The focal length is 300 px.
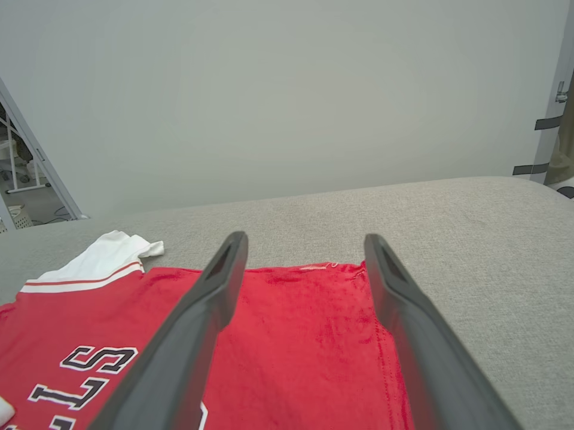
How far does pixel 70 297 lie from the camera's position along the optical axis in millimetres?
332

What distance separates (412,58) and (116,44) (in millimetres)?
589

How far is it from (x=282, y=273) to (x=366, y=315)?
9.5 centimetres

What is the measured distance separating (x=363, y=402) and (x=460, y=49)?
570mm

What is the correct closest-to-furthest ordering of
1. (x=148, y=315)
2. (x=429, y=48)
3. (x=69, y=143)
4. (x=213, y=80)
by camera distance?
1. (x=148, y=315)
2. (x=429, y=48)
3. (x=213, y=80)
4. (x=69, y=143)

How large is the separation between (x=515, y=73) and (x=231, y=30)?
522 millimetres

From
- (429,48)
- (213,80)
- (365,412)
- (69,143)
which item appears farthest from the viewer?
(69,143)

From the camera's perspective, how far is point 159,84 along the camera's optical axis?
0.632m

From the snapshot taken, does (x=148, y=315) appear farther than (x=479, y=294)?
Yes

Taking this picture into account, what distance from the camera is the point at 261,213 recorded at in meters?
0.449

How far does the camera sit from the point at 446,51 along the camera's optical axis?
50.0cm

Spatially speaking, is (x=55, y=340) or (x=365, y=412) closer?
(x=365, y=412)

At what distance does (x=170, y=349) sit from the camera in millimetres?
65

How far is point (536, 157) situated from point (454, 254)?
45.7cm

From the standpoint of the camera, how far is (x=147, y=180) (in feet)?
2.550

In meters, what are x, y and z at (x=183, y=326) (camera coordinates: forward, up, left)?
(0.070, -0.026, 0.024)

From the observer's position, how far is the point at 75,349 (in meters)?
0.272

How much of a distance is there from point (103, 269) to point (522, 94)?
0.733 m

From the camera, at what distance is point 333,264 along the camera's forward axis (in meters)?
0.300

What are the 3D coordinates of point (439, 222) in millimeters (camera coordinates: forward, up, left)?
(350, -9, -185)

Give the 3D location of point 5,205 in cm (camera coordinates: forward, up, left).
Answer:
(116.9, 4.0, 113.0)

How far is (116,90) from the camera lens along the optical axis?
658mm

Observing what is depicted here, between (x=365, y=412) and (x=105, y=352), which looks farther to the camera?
(x=105, y=352)
